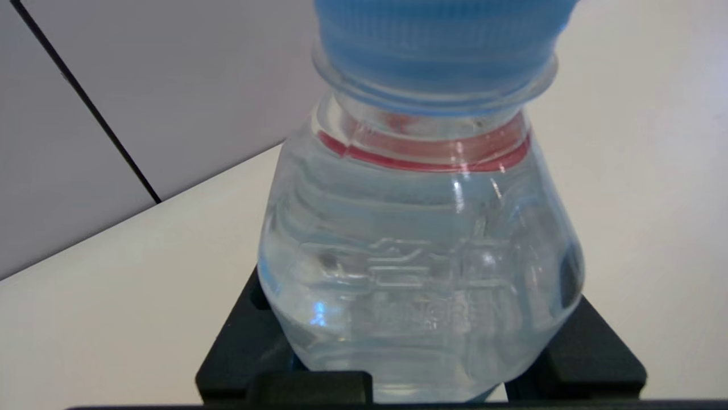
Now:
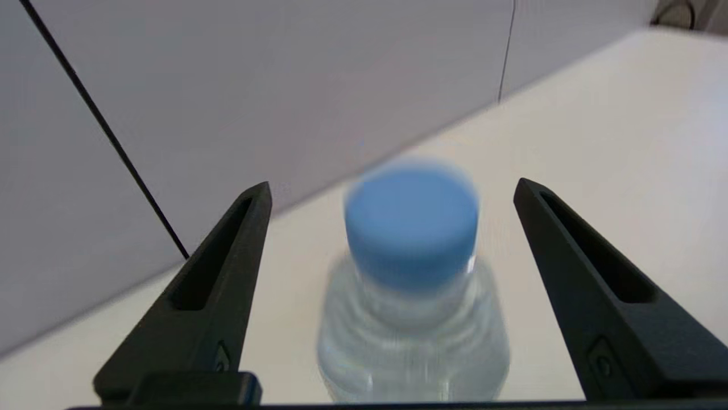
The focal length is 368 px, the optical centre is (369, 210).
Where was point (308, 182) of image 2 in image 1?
[290, 121]
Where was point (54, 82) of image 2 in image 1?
out of view
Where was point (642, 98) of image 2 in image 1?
[653, 38]
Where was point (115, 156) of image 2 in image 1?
[58, 74]
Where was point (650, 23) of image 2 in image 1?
out of view
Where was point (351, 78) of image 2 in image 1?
out of view
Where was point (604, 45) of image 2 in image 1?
out of view
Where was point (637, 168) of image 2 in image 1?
[646, 110]
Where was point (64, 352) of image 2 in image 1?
[20, 300]
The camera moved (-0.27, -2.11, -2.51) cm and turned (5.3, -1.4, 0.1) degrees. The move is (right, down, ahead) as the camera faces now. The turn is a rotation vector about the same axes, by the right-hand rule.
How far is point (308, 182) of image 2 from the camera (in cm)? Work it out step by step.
In image 1: (290, 121)
Lens distortion: small
Without the rotation = (290, 121) rotated by (-5.3, 1.4, -0.1) degrees = (301, 157)
Disparity in y = 157 - 182 = -25 px
Pixels from centre = 157 - 210 = -53 px
Depth = (focal length * move down - pixels from centre * move ahead) / disparity = (368 * (-2.11) - (-53) * (-2.51)) / (-25) = (-776.48 - 133.03) / (-25) = -909.51 / (-25) = 36.4 cm
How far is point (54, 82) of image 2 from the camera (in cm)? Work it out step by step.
In image 1: out of view, so can't triangulate
Estimated depth ~ 20.2 cm
